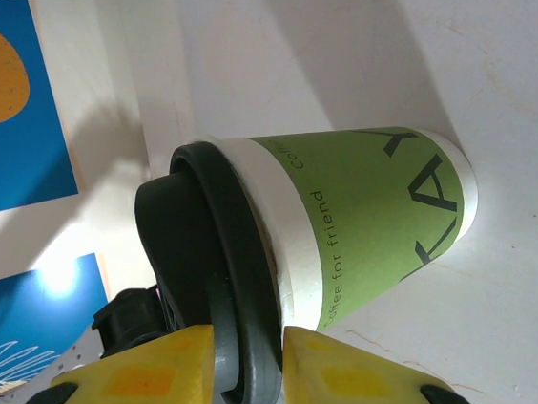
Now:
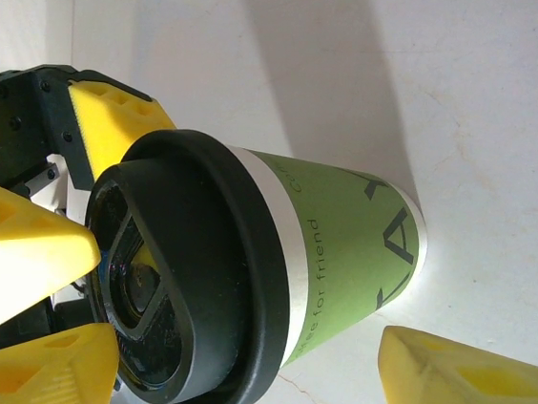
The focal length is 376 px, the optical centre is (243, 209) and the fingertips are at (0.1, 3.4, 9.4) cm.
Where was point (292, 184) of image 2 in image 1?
[293, 162]
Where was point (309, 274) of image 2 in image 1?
[318, 243]
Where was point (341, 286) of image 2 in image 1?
[361, 247]
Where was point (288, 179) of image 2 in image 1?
[289, 158]
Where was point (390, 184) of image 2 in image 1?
[423, 133]
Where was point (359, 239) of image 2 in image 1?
[376, 199]
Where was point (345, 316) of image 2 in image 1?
[378, 274]
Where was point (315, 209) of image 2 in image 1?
[320, 181]
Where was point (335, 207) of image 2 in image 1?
[344, 174]
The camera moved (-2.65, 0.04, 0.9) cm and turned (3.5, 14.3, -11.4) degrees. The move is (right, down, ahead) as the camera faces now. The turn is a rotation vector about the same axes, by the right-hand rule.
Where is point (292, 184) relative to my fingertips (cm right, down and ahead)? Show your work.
In image 1: (293, 162)
Lens distortion: small
With the camera's turn undone = (293, 162) rotated by (-3.5, -14.3, 11.4) degrees = (205, 187)
Parallax in x = 205 - 292 = -87 px
Pixels from centre = 205 - 243 = -38 px
Depth = (focal length * move right - pixels from centre * move ahead) / parallax = (376 * (-2.65) - (-38) * 0.9) / (-87) = (-996.4 - (-34.2)) / (-87) = -962.2 / (-87) = 11.1 cm
Right of the camera = (x - centre x) * depth / focal length = (292 - 243) * 11.1 / 376 = 1.4 cm
Down from the camera = (y - centre y) * depth / focal length = (184 - 209) * 11.1 / 376 = -0.7 cm
Offset = (right, down, depth) - fingertips = (1.4, -0.7, 11.1) - (0.1, 3.4, 9.4) = (1.3, -4.1, 1.7) cm
Is that point where the fingertips would close? no
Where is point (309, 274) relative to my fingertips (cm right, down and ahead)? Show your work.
In image 1: (318, 243)
Lens distortion: small
With the camera's turn undone = (318, 243) rotated by (-3.5, -14.3, 11.4) degrees = (214, 270)
Parallax in x = 214 - 309 = -95 px
Pixels from centre = 214 - 243 = -29 px
Depth = (focal length * move right - pixels from centre * move ahead) / parallax = (376 * (-2.65) - (-29) * 0.9) / (-95) = (-996.4 - (-26.1)) / (-95) = -970.3 / (-95) = 10.2 cm
Right of the camera = (x - centre x) * depth / focal length = (309 - 243) * 10.2 / 376 = 1.8 cm
Down from the camera = (y - centre y) * depth / focal length = (274 - 209) * 10.2 / 376 = 1.8 cm
Offset = (right, down, depth) - fingertips = (1.8, 1.8, 10.2) - (0.1, 3.4, 9.4) = (1.7, -1.6, 0.8) cm
Is that point where the fingertips would close? maybe
